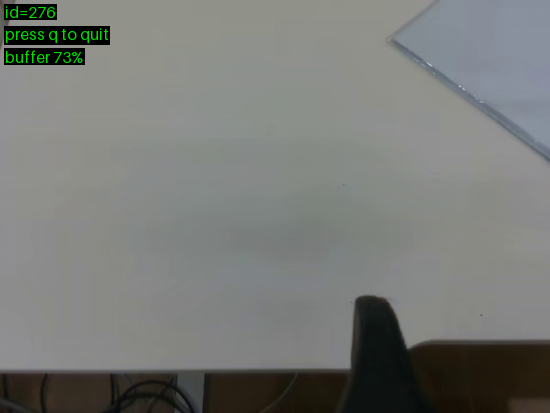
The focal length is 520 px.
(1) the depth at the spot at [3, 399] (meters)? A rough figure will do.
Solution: 1.23 metres
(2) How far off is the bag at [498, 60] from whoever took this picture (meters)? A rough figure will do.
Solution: 0.59 metres
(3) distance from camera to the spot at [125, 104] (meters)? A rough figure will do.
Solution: 0.57 metres
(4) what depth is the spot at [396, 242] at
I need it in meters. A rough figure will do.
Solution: 0.49 metres
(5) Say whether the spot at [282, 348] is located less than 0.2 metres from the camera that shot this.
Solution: no
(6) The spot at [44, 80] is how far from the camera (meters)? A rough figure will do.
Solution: 0.59 metres
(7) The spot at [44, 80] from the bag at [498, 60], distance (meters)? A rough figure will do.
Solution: 0.50 metres
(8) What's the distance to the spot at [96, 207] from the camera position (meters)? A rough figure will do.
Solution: 0.51 metres
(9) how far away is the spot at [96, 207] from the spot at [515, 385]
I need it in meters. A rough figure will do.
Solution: 1.07 metres
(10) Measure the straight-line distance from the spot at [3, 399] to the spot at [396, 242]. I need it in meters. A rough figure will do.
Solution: 1.12 metres
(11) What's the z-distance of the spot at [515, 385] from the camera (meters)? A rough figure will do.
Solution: 1.20 metres
